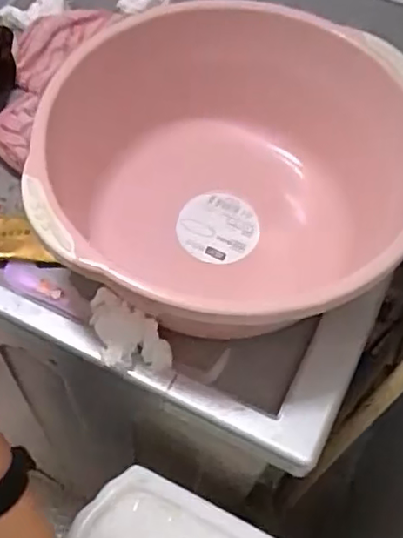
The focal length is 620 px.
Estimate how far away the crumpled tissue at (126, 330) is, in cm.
52.5
